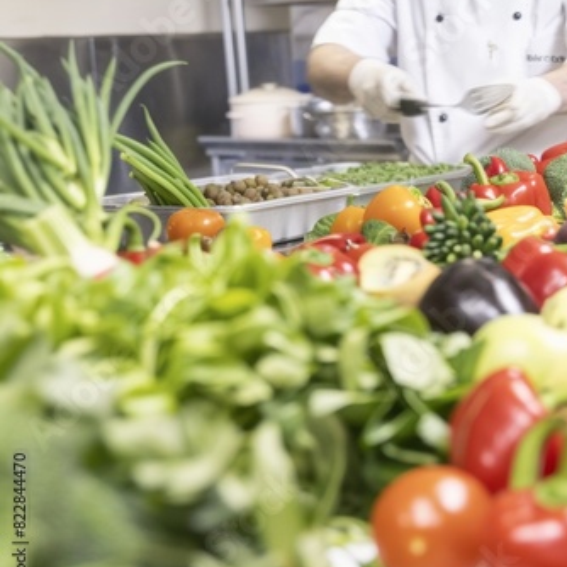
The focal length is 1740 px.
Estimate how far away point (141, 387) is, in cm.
118.4
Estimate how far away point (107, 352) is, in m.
1.25
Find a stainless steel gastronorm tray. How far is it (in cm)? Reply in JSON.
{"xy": [294, 207], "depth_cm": 226.8}
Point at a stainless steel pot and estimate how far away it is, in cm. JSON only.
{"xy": [335, 121], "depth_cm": 356.3}
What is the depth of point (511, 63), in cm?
297.1
